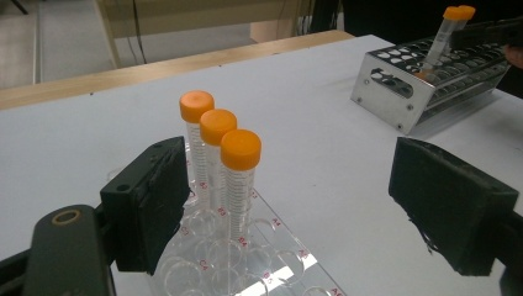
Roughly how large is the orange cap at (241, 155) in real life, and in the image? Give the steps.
Real size ≈ 2.1 cm
Opposite edges: (241, 130), (241, 170)
Apparent size = 170 - 130 = 40 px
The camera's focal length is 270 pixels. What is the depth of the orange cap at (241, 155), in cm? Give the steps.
Distance = focal length × real size / apparent size = 270 × 2.1 / 40 = 14.2 cm
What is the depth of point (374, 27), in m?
1.299
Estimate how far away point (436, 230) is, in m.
0.079
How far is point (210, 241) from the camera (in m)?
0.150
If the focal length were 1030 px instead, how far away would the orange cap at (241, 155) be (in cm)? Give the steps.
Distance = focal length × real size / apparent size = 1030 × 2.1 / 40 = 54.1 cm
